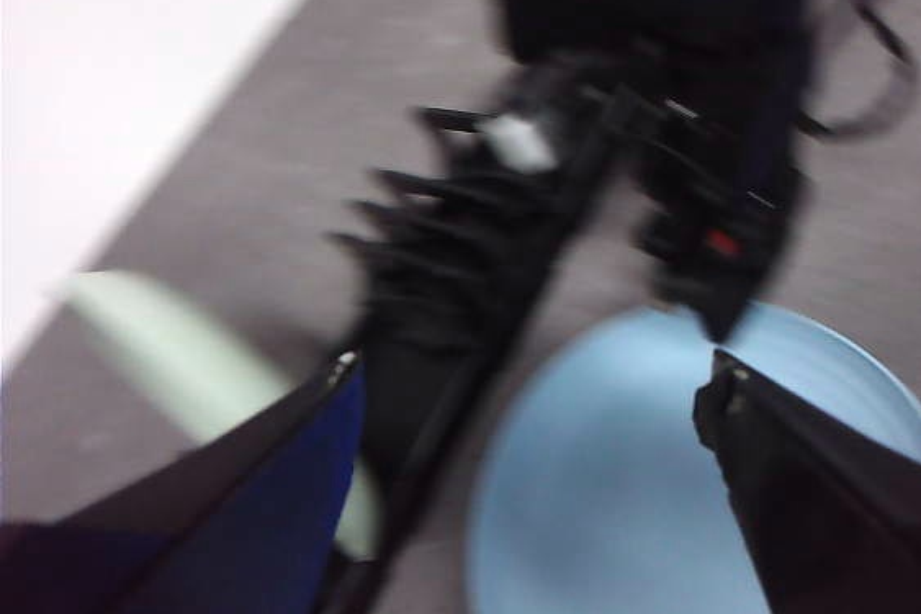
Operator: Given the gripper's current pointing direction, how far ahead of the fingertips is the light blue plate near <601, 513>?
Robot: The along-axis distance from the fingertips to the light blue plate near <601, 513> works out to 0.18 m.
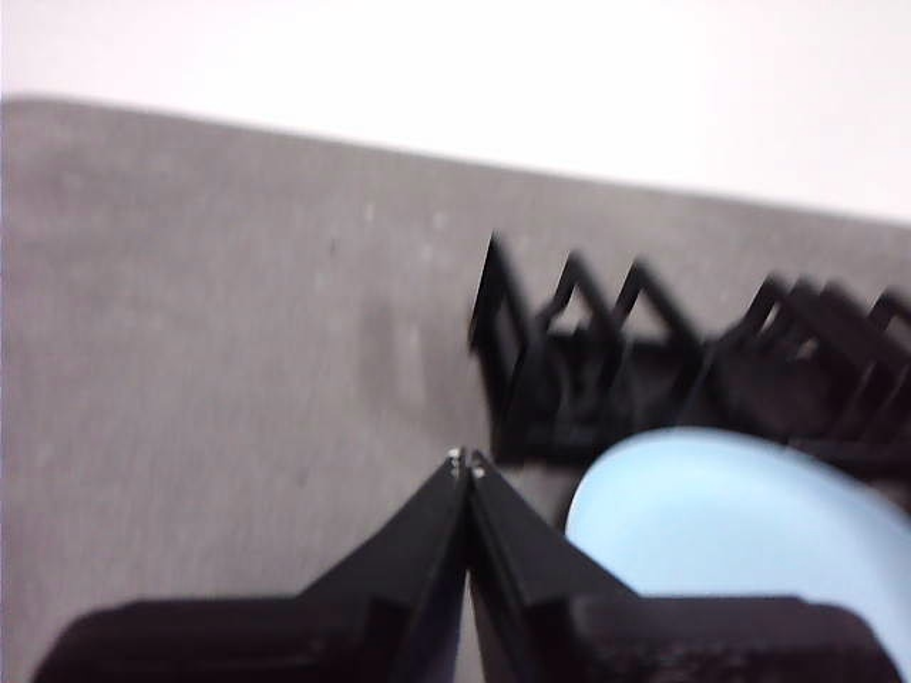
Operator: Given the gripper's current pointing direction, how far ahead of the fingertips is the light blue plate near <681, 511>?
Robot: The along-axis distance from the fingertips to the light blue plate near <681, 511> works out to 0.18 m.
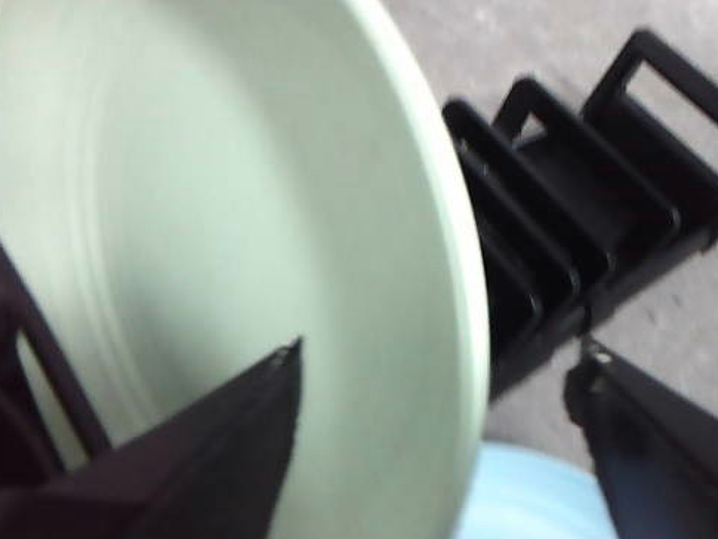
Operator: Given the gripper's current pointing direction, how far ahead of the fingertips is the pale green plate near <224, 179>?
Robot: The along-axis distance from the fingertips to the pale green plate near <224, 179> works out to 0.07 m.
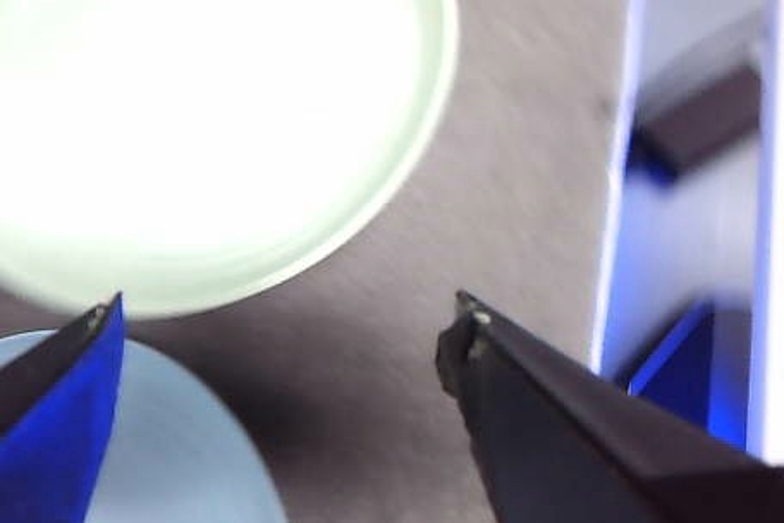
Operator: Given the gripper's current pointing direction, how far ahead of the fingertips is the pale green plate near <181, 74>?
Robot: The along-axis distance from the fingertips to the pale green plate near <181, 74> works out to 0.18 m.
